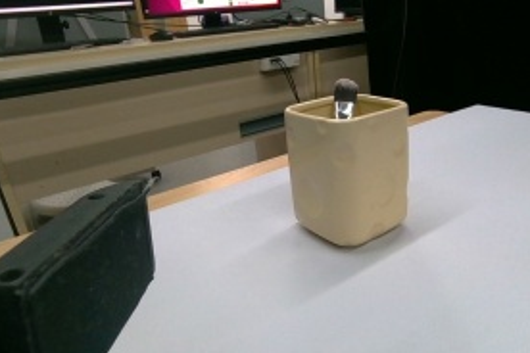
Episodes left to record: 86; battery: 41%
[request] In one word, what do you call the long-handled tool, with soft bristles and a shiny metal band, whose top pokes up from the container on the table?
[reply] Brush
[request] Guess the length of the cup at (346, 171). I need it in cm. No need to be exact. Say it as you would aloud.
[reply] Fifteen centimetres.
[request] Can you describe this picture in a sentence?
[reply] A cream-coloured, rounded-square container with a brush in it stands on a white tabletop, with a dark gripper part at the lower left and monitors on a desk behind.
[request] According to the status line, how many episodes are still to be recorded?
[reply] There are 86 episodes left to record.
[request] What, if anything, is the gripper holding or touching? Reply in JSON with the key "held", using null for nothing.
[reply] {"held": null}
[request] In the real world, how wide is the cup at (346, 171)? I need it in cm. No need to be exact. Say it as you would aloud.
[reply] Ten centimetres.
